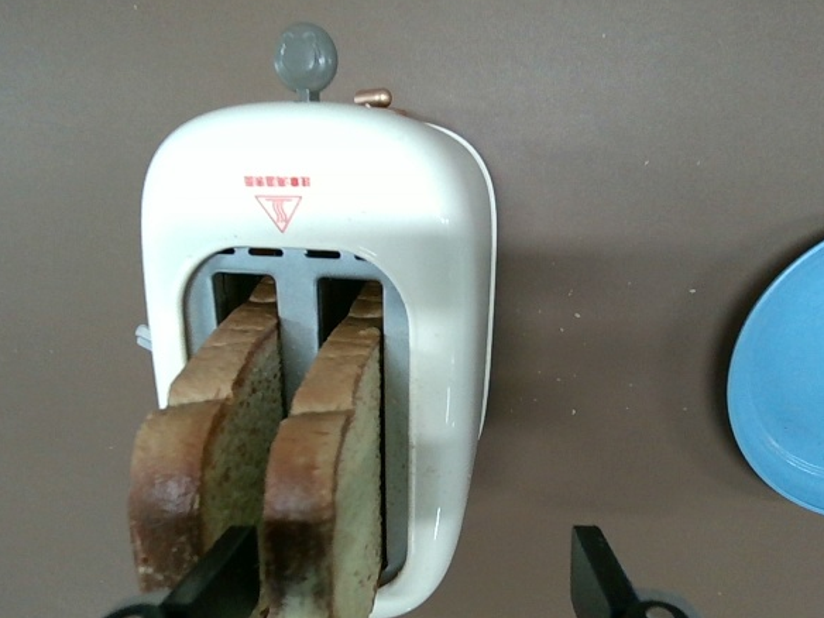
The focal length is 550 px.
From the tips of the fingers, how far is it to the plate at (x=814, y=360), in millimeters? ~303mm
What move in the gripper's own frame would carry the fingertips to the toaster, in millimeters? left: 34mm, then up: 106mm, then forward: 36mm
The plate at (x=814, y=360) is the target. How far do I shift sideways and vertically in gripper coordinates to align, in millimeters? right: 240mm, then up: 28mm
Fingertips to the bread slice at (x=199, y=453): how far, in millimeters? ~68mm
